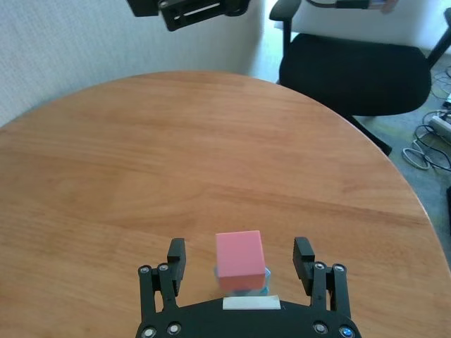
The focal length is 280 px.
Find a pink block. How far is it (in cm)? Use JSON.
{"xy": [240, 258], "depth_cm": 16.1}
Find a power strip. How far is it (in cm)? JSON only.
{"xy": [440, 126], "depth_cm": 142.2}
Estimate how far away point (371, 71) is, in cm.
100.1
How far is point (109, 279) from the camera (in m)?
0.262
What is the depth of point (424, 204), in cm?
119.6
